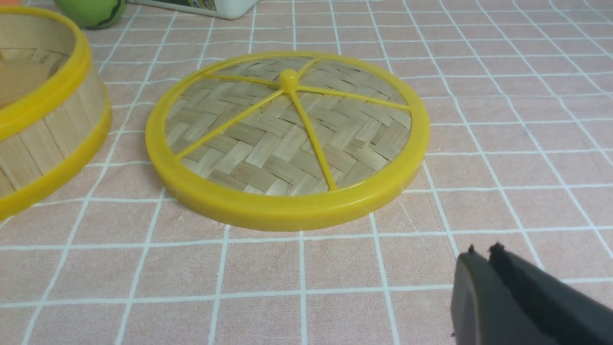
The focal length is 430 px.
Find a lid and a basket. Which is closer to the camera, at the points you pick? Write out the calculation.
Lid: at (279, 128), depth ≈ 33.5 cm
Basket: at (56, 121), depth ≈ 30.3 cm
Depths: 30.3 < 33.5
Closer to the camera: basket
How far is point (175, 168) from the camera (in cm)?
30.3
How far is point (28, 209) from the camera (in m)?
0.31
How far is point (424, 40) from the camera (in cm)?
50.2
